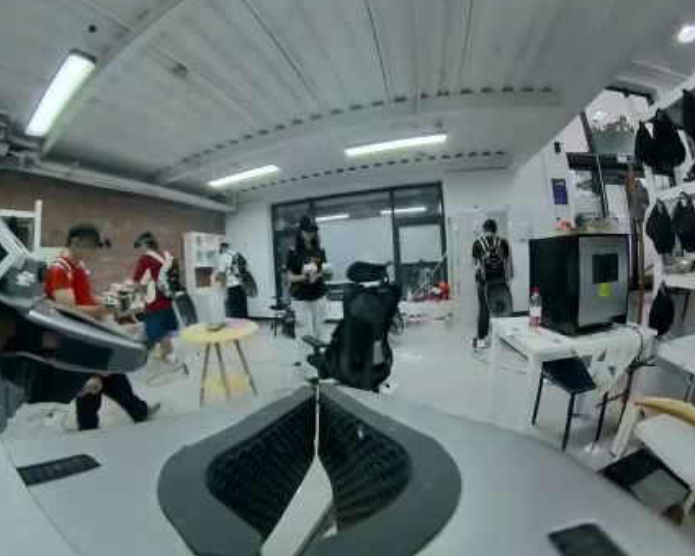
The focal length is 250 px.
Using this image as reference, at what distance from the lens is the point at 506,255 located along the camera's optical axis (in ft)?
9.580

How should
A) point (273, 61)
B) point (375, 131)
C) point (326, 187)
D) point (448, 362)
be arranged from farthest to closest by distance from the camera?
1. point (326, 187)
2. point (375, 131)
3. point (448, 362)
4. point (273, 61)

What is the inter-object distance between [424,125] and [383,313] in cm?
267.5

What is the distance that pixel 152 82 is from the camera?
1426 mm

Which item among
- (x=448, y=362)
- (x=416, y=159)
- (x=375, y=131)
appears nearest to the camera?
(x=448, y=362)

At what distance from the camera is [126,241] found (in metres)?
2.908

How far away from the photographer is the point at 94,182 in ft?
7.386

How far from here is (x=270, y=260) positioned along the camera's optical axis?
194.32 inches

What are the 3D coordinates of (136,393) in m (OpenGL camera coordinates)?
(-2.060, -1.194, -1.805)

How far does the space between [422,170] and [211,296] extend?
14.562ft

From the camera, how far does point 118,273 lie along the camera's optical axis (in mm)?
2770

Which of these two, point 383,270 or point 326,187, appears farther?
point 326,187

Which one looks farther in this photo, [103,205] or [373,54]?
[103,205]

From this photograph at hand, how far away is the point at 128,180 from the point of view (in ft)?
8.689

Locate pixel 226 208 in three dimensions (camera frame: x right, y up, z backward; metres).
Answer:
(-2.570, 1.500, -4.748)

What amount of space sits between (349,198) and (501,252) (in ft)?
9.524

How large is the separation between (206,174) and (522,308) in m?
5.685

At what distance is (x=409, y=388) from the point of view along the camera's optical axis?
7.141 feet

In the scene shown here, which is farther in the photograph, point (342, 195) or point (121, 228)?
point (342, 195)

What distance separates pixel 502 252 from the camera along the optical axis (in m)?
2.906

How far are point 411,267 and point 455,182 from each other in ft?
5.743

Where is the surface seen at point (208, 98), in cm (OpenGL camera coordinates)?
(-135.8, 183.3, -190.0)

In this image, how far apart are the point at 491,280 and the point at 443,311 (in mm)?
1223
